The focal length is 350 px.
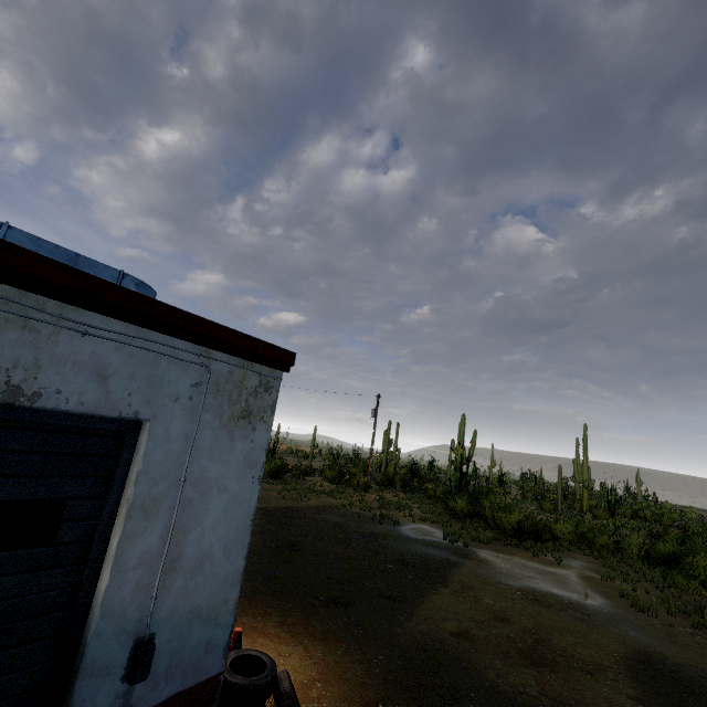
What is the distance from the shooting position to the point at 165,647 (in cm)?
319

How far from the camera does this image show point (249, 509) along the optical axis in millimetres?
3934

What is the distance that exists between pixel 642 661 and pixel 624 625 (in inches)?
91.5

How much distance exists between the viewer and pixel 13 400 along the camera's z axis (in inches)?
96.2

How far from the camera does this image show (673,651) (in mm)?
8414

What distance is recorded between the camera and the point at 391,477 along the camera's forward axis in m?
33.1

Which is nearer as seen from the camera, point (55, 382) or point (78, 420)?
point (55, 382)

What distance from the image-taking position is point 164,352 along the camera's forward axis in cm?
323

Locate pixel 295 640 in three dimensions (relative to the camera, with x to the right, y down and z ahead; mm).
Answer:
(-1012, 5002, 6168)

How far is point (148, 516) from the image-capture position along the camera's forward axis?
3109mm

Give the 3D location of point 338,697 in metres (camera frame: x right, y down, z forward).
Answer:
(-0.21, 4.79, 4.92)

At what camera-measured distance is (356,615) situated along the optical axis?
295 inches

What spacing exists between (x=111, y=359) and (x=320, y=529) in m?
13.7

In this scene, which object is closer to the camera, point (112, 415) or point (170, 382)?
point (112, 415)

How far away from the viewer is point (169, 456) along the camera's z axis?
10.7 feet

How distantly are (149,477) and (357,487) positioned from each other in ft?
85.3

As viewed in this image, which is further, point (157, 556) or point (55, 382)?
point (157, 556)

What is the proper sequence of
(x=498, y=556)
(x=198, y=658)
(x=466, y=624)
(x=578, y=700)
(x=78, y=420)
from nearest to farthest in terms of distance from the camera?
(x=78, y=420), (x=198, y=658), (x=578, y=700), (x=466, y=624), (x=498, y=556)

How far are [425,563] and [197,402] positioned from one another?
1187cm

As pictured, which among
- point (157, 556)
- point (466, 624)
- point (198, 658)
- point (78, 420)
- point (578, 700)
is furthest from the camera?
point (466, 624)

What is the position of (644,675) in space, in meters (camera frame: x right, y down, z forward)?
(5.82, 6.44, 7.07)

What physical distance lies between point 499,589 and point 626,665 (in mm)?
3758

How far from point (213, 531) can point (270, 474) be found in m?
24.3
